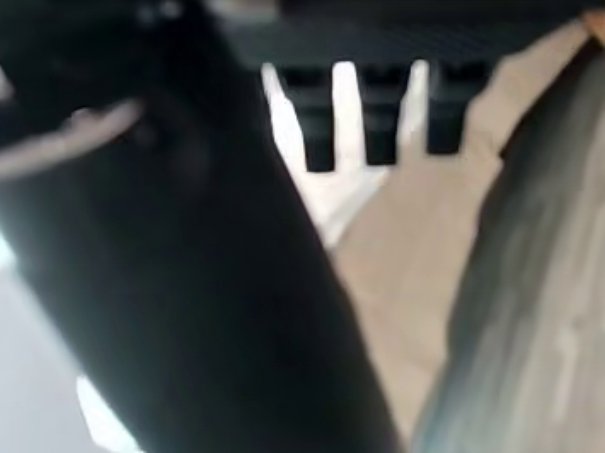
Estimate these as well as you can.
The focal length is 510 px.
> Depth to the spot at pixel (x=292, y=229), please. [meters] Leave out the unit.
0.072
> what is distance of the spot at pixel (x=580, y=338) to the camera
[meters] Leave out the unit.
0.826
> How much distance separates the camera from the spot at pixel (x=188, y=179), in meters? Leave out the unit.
0.064
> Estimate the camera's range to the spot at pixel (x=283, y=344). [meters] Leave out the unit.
0.075
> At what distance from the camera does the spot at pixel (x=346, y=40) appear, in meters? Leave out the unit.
0.068
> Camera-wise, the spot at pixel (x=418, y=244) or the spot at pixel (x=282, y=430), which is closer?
spot at pixel (x=282, y=430)
